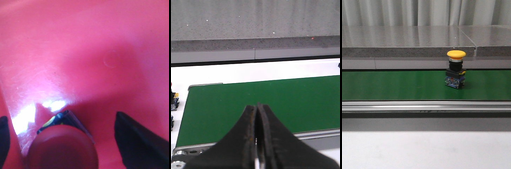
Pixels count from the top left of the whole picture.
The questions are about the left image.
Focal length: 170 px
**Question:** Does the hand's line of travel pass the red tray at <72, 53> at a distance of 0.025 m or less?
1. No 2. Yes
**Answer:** 1

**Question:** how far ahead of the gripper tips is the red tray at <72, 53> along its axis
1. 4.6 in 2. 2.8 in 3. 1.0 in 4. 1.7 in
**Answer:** 2

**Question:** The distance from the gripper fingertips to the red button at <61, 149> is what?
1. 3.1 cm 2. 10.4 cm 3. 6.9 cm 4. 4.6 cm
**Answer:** 1

